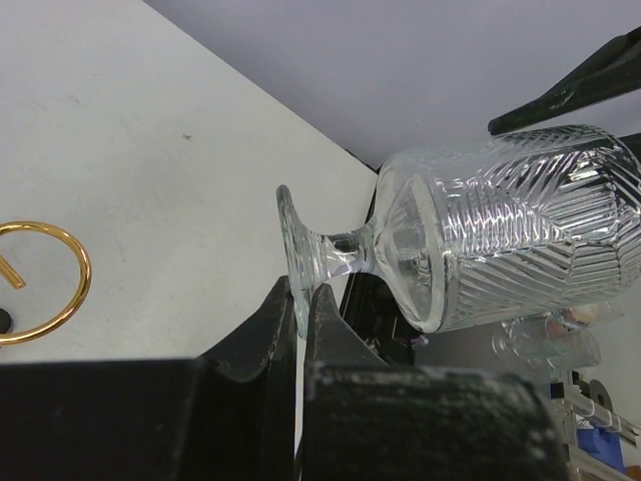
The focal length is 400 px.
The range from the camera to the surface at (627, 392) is 105 centimeters.
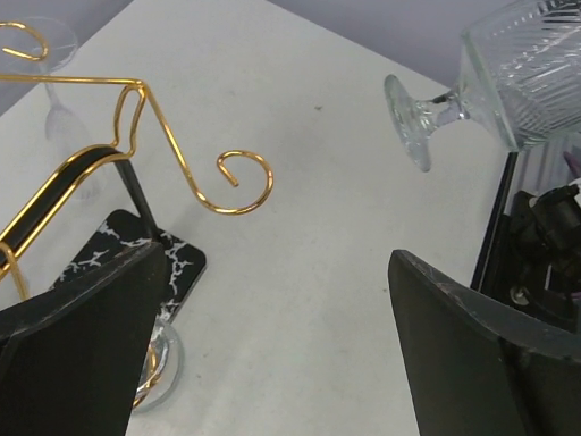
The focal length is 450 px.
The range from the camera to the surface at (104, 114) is 65 centimeters.
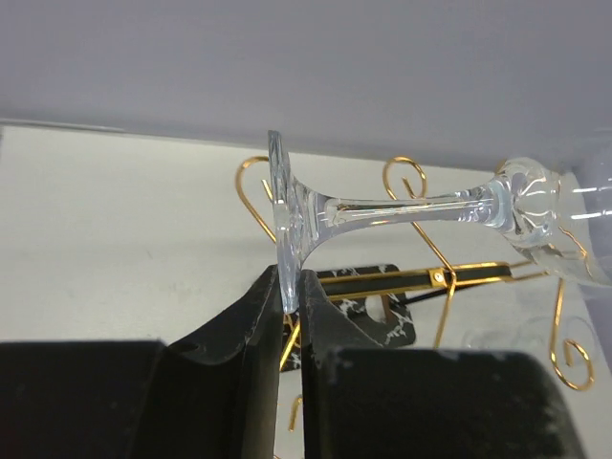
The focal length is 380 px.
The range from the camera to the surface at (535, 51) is 53 centimeters.
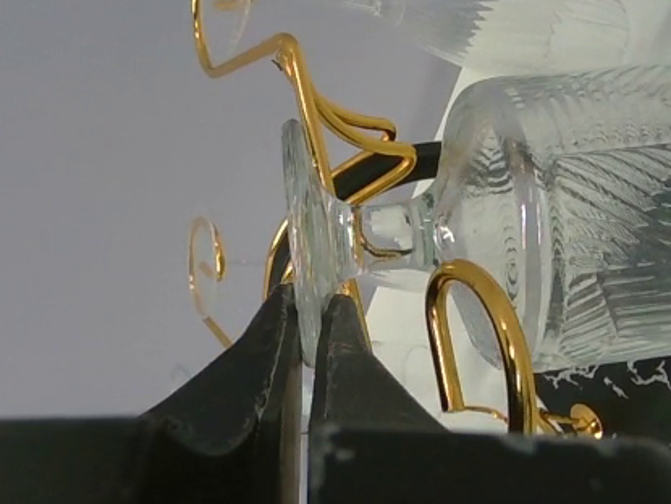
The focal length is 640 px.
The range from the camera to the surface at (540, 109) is 12 centimeters.
